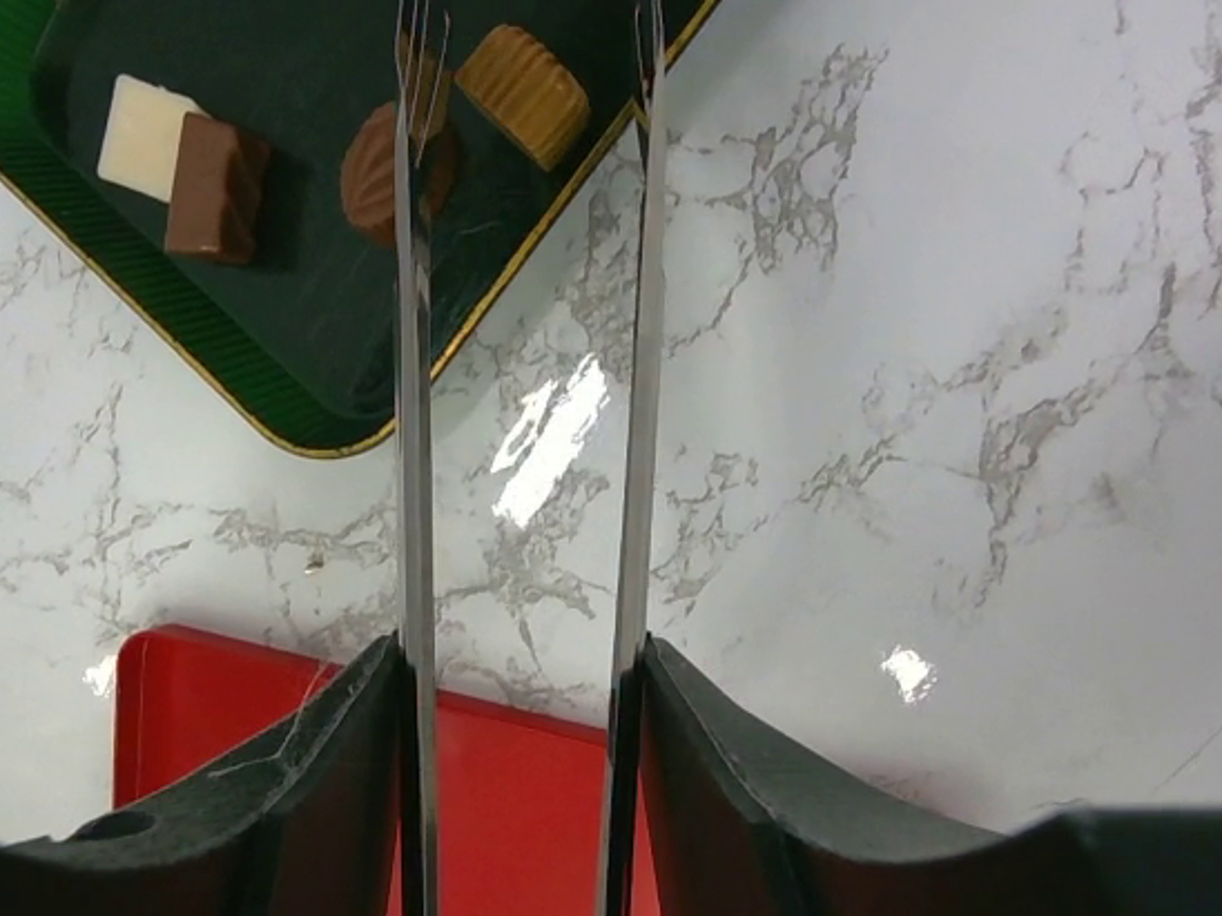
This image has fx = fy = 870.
length estimate for the brown chocolate at column 219, row 168 = 34 millimetres
